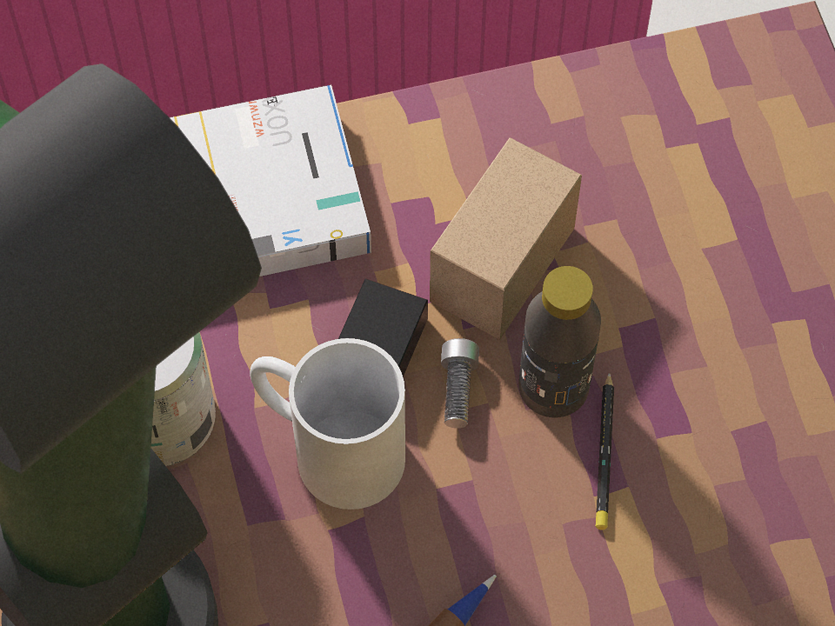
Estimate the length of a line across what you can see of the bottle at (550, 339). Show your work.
True size ≈ 4.5 cm
Edge pixels: (524, 335), (596, 347)
Size in the image = sqrt((596 - 524)^2 + (347 - 335)^2) = 73 px
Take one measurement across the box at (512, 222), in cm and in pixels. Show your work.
True size ≈ 12.3 cm
Edge pixels: (452, 313), (554, 160)
Size in the image = sqrt((554 - 452)^2 + (313 - 160)^2) = 184 px
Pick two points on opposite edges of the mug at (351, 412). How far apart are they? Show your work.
True size ≈ 7.7 cm
Edge pixels: (295, 442), (404, 385)
Size in the image = sqrt((404 - 295)^2 + (442 - 385)^2) = 123 px
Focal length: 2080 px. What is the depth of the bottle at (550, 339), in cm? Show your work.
Distance from the camera = focal length * true size / size in the image = 2080 * 4.5 / 73 = 128.2 cm
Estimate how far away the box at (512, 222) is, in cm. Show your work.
Distance from the camera = focal length * true size / size in the image = 2080 * 12.3 / 184 = 139.0 cm
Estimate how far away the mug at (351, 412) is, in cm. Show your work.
Distance from the camera = focal length * true size / size in the image = 2080 * 7.7 / 123 = 130.2 cm
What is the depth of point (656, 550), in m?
1.324
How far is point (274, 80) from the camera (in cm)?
196.3
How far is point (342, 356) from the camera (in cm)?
128.8
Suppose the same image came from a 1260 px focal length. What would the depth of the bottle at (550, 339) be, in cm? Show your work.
Distance from the camera = focal length * true size / size in the image = 1260 * 4.5 / 73 = 77.7 cm
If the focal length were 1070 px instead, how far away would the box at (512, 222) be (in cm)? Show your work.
Distance from the camera = focal length * true size / size in the image = 1070 * 12.3 / 184 = 71.5 cm
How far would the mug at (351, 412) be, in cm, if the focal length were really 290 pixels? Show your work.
Distance from the camera = focal length * true size / size in the image = 290 * 7.7 / 123 = 18.2 cm
